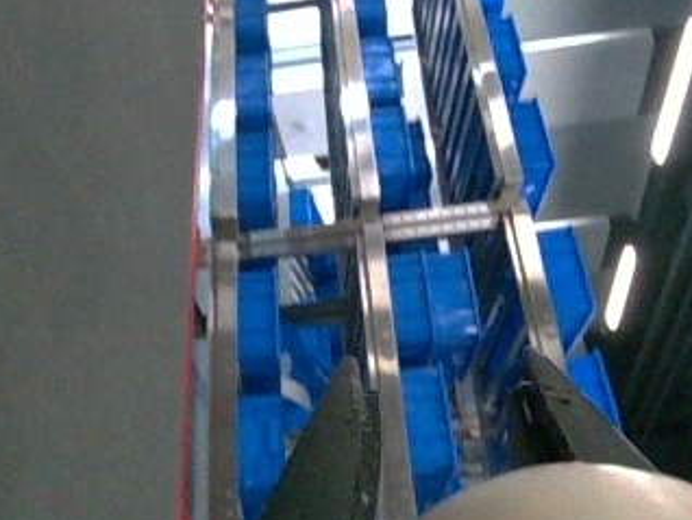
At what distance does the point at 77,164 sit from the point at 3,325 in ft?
0.506

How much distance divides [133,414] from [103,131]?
20.0 cm

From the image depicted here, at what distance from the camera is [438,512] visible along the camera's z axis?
80 millimetres

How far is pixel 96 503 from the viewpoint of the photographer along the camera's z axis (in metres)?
0.537

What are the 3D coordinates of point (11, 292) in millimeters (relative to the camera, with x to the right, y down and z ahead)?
(-166, 16, 436)

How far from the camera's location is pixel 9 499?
0.418 m

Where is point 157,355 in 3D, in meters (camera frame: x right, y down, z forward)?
(-0.149, 0.075, 0.699)

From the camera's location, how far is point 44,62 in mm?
501

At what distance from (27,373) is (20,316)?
0.096 feet

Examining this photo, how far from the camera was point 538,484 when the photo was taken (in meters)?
0.079

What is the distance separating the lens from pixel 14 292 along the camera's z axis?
1.430ft

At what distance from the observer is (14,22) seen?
461 mm

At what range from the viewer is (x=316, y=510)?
0.082 m

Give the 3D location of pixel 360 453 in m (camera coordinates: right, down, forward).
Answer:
(0.001, 0.019, 0.088)

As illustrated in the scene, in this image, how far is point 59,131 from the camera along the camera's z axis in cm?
51.8
